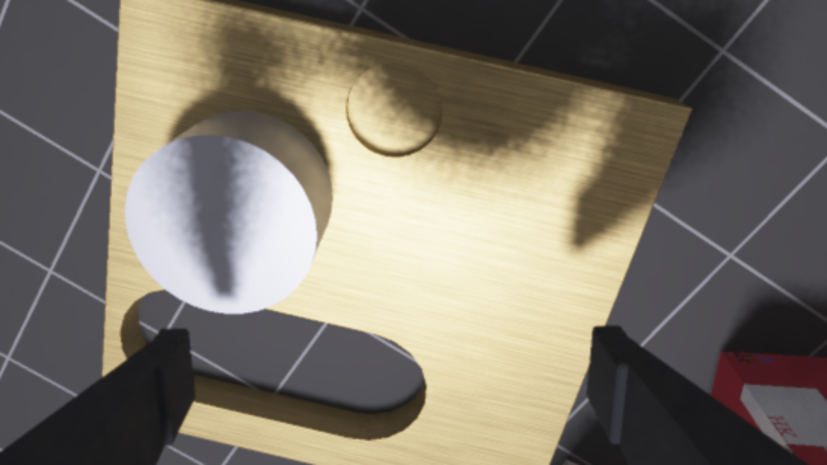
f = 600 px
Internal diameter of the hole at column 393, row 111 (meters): 0.028
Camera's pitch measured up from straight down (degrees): 25
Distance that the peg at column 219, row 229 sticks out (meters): 0.026
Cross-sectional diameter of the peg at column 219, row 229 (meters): 0.052
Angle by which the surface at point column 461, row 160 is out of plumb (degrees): 90
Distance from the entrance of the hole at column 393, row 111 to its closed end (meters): 0.004
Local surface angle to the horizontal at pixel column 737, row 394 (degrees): 90
